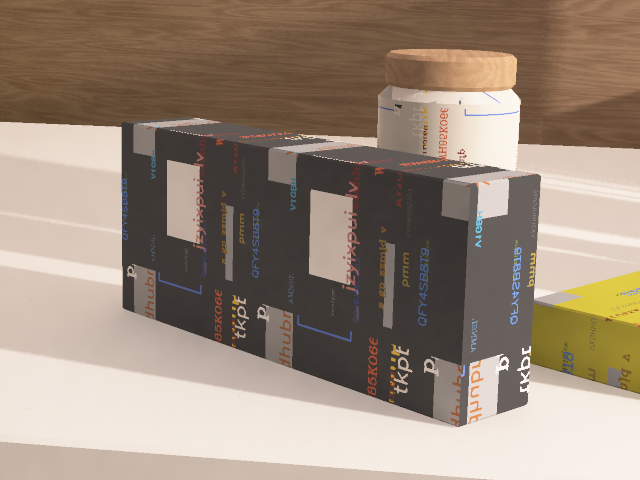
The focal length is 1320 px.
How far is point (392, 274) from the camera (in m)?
0.472
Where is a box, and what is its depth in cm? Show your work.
Location: (336, 260)
Edge pixels: (306, 373), (344, 142)
Size in the image = √((344 - 306)² + (373 - 142)²) = 234 px
Physical size ≈ 9.2 cm
Distance from the camera = focal length × physical size / size in the image = 1320 × 9.2 / 234 = 51.9 cm
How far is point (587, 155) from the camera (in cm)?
114.0
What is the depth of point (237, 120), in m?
3.653
